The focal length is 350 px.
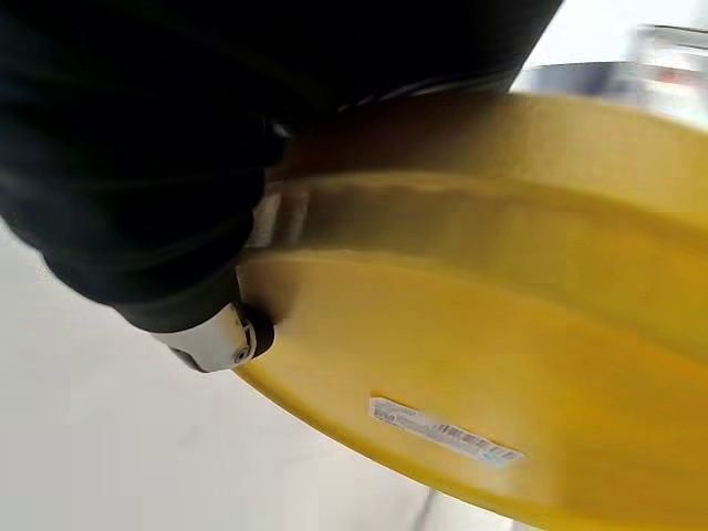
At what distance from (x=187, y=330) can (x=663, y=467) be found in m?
0.153

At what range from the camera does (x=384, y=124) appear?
0.073m

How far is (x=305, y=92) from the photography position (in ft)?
0.209

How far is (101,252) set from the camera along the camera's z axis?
62 mm

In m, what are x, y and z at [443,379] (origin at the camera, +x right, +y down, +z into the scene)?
(0.036, 0.033, 0.118)

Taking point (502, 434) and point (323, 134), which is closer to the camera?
point (323, 134)

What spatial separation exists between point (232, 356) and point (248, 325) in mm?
10

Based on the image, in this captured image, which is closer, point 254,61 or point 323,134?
point 254,61

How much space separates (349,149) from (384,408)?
125mm

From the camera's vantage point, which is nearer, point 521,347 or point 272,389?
point 521,347

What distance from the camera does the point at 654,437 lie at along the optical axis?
10.1cm

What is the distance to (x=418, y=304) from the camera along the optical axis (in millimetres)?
90

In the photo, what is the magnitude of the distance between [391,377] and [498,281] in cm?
7.6

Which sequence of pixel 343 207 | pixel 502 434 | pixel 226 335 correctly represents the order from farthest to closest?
pixel 502 434, pixel 226 335, pixel 343 207

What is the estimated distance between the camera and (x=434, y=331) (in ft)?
0.323

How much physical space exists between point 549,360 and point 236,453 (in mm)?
564

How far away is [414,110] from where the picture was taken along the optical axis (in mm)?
72

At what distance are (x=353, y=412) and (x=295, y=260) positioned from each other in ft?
0.388

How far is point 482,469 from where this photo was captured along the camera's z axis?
7.36 inches

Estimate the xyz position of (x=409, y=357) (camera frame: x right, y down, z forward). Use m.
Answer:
(0.024, 0.024, 0.113)

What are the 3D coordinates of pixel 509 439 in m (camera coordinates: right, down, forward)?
(0.074, 0.067, 0.149)

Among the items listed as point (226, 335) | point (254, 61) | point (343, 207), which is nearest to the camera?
point (254, 61)

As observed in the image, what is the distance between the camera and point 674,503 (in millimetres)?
127
